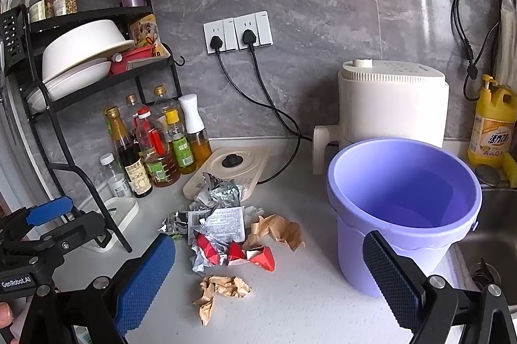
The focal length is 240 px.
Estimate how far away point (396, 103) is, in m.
0.31
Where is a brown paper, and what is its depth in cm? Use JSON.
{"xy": [283, 230], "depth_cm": 40.6}
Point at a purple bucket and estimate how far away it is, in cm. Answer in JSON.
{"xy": [410, 190], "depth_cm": 32.7}
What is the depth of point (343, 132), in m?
0.41
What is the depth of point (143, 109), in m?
0.53
